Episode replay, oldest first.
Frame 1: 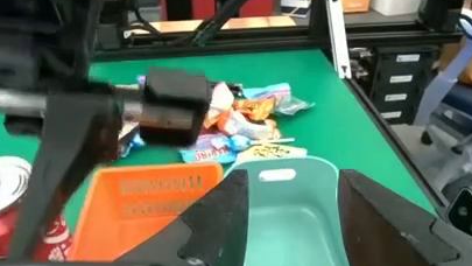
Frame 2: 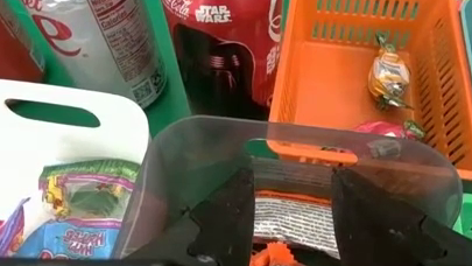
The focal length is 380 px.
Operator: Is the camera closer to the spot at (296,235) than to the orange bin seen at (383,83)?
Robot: yes
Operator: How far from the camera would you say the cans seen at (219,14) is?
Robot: 17.8 cm
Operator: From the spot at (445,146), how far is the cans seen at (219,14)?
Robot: 15.2 cm
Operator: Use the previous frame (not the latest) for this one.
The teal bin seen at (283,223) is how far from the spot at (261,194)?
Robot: 3.4 cm
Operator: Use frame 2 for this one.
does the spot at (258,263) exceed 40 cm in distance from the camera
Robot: no
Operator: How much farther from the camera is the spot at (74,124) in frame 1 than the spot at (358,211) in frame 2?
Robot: 8.2 cm
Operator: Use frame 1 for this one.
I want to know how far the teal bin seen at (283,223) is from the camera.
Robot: 35.7 cm
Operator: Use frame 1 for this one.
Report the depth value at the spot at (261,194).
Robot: 36.0 cm
